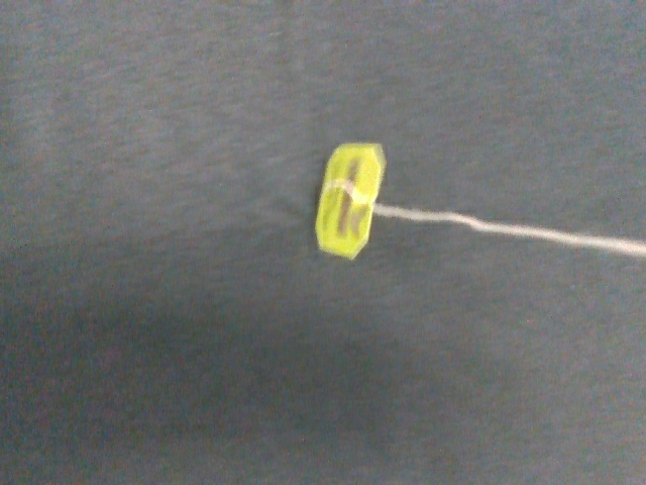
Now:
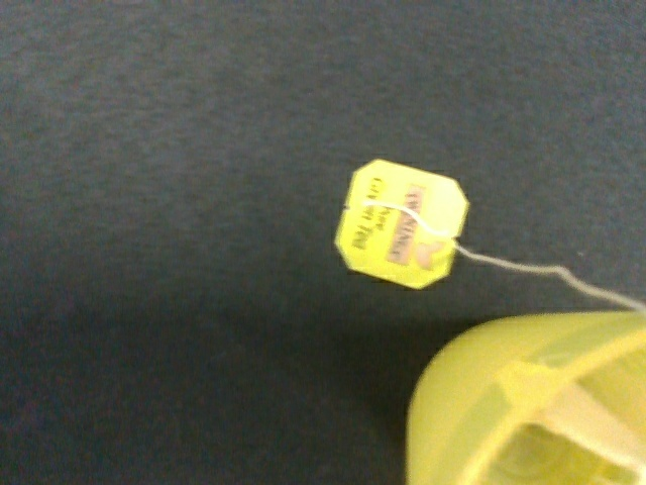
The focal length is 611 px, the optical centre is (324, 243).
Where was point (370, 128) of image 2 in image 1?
out of view
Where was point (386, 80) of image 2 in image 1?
out of view
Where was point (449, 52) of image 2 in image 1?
out of view
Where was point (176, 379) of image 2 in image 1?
out of view
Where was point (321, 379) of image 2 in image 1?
out of view
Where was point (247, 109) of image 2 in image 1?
out of view
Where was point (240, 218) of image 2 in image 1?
out of view
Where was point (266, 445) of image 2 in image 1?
out of view
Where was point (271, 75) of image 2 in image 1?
out of view
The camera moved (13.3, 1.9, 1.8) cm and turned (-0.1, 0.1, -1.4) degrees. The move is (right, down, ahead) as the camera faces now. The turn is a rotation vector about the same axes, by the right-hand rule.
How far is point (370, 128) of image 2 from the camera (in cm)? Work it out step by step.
Same point in image 1: out of view, so can't triangulate
Depth by eye ≈ 15.5 cm
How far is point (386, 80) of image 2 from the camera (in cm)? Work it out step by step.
Same point in image 1: out of view, so can't triangulate
Depth by eye ≈ 15.5 cm
